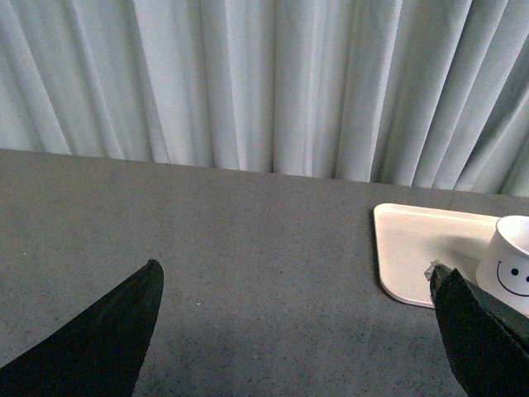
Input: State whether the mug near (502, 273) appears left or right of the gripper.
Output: Right, that's it.
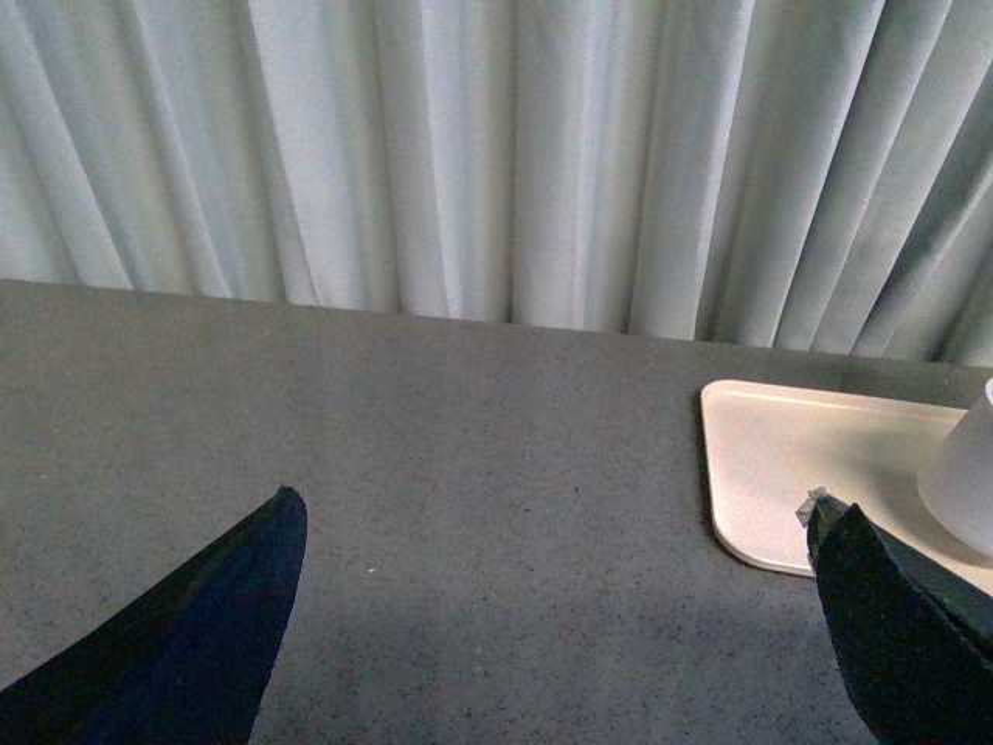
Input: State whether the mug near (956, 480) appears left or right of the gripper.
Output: Right, that's it.
